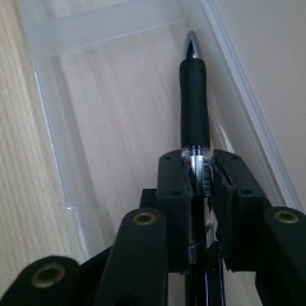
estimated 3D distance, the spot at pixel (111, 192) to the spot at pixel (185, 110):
5 centimeters.
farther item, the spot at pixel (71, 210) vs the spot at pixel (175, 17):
The spot at pixel (175, 17).
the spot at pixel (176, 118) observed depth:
11 centimeters.
